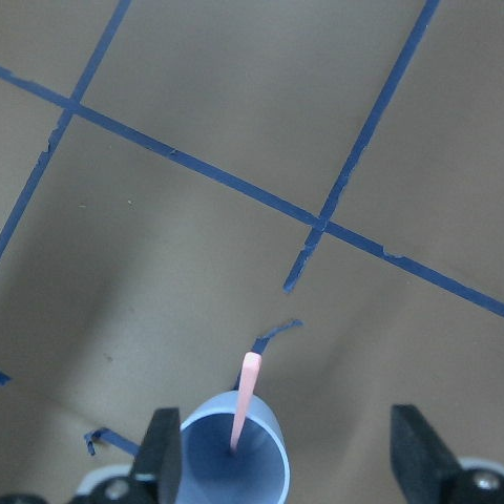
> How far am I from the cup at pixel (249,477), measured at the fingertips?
Distance from the claw tips to the cup at pixel (249,477) is estimated at 23.1 centimetres.
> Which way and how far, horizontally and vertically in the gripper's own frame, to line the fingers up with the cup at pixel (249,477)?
Aligning the claw with the cup at pixel (249,477) in the gripper's frame takes 1.1 centimetres left and 13.1 centimetres down.
